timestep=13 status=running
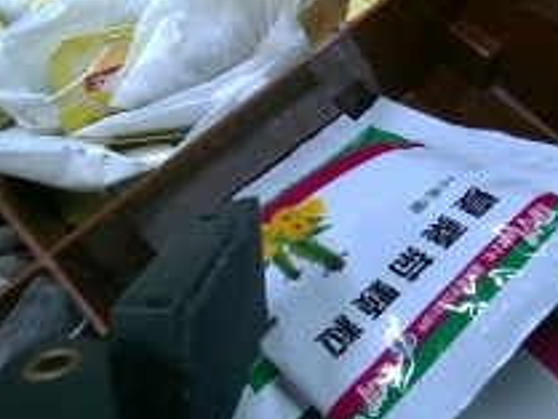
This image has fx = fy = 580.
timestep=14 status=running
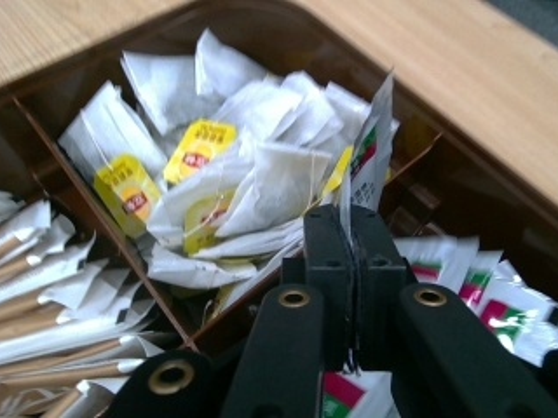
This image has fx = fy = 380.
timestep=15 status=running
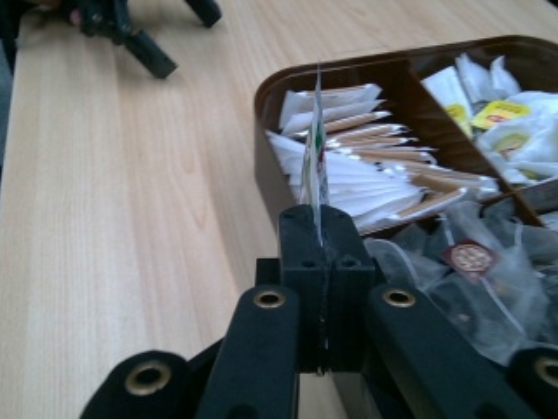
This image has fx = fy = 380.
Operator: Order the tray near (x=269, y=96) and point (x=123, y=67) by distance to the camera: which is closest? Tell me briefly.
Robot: It looks like the tray near (x=269, y=96) is nearer.
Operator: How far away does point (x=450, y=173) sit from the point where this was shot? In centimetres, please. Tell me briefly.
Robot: The depth is 21.6cm.
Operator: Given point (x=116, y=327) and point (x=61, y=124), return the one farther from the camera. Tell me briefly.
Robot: Point (x=61, y=124).
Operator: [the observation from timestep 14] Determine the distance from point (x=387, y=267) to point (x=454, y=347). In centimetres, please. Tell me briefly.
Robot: It's about 2.3cm.
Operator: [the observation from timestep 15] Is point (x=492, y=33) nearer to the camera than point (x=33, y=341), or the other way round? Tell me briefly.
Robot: Point (x=33, y=341) is the nearer one.
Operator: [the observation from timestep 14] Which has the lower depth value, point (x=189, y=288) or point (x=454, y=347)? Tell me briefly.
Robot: Point (x=454, y=347), it seems.
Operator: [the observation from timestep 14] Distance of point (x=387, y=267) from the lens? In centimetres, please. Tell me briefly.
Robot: Roughly 7.7cm from the viewpoint.
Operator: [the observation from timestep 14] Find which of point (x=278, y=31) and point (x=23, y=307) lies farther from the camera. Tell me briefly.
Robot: Point (x=278, y=31) is deeper.
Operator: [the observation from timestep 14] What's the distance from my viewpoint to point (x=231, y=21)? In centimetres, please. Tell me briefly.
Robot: Close to 19.3cm.
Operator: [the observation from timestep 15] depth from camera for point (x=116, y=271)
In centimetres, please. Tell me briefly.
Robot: It's roughly 22.7cm from the lens.
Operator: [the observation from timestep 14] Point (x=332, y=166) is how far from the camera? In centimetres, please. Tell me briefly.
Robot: Looks like 16.4cm.
